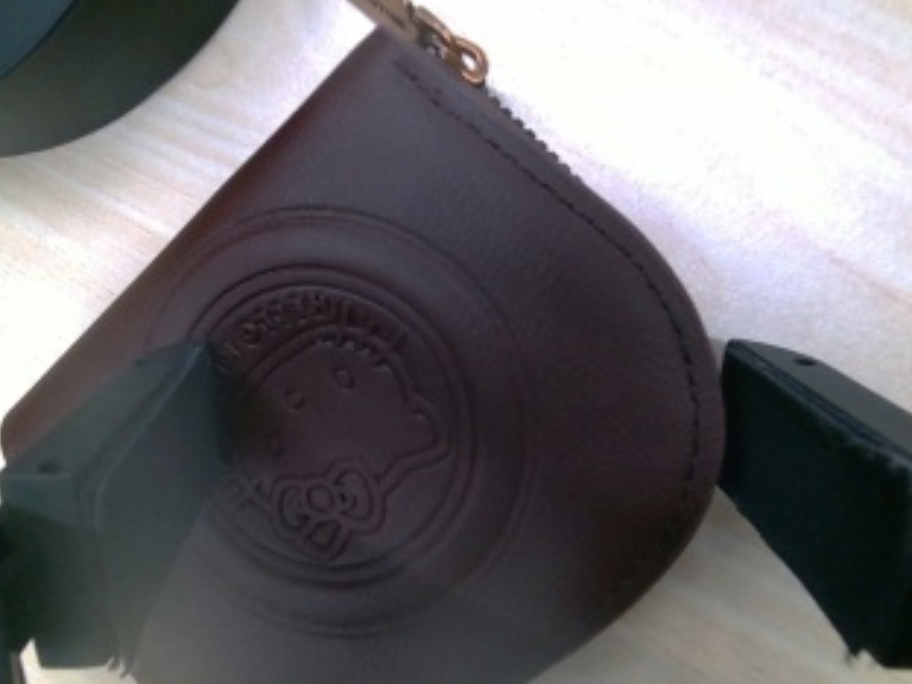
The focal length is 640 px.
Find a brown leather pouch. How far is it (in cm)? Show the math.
Location: (442, 314)
Edges: (169, 243), (582, 640)
Span in the image = √((582 - 169)² + (640 - 243)²) = 573 px
True span ≈ 8.5 cm
Depth = focal length × true span / span in the image = 640 × 8.5 / 573 = 9.5 cm
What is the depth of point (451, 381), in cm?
8.7
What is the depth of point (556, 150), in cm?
10.6
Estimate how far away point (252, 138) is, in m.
0.12
